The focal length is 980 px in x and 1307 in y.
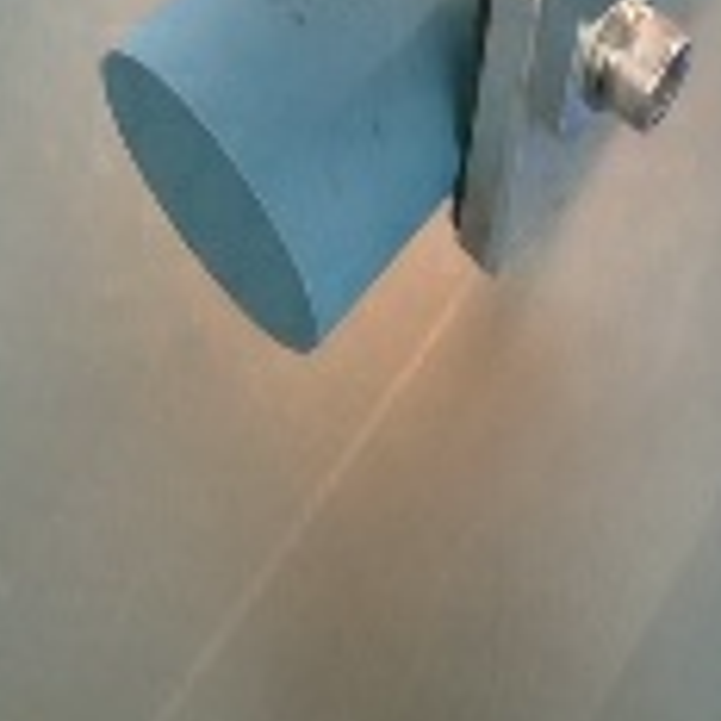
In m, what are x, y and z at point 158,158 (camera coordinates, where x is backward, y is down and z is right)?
(-0.144, -0.023, -0.030)

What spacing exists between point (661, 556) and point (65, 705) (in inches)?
5.60

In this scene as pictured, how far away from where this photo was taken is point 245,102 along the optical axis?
0.127 meters

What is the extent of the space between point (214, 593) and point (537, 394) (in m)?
0.091

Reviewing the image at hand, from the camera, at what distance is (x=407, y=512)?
0.795 ft

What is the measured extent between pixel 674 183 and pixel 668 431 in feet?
0.207

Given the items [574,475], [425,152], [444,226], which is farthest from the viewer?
[444,226]

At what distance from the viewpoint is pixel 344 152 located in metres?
0.130

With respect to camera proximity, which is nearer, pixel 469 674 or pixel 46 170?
pixel 469 674

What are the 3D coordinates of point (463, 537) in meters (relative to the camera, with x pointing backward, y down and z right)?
(-0.240, 0.032, 0.025)

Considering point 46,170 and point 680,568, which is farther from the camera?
point 46,170

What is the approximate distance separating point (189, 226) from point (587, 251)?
0.154 metres

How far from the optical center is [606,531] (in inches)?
9.49

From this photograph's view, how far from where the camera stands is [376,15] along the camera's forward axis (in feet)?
0.438

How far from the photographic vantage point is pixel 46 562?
0.236 metres

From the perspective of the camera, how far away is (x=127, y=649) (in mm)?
228

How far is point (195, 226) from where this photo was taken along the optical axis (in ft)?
0.484

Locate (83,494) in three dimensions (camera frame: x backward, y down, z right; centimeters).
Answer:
(-24.3, 2.5, -6.9)

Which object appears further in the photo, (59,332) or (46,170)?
(46,170)

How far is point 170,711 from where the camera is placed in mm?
222

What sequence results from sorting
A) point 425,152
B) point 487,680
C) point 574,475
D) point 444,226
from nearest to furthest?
point 425,152 → point 487,680 → point 574,475 → point 444,226

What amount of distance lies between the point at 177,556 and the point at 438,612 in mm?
63

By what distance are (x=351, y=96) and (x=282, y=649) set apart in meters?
0.126
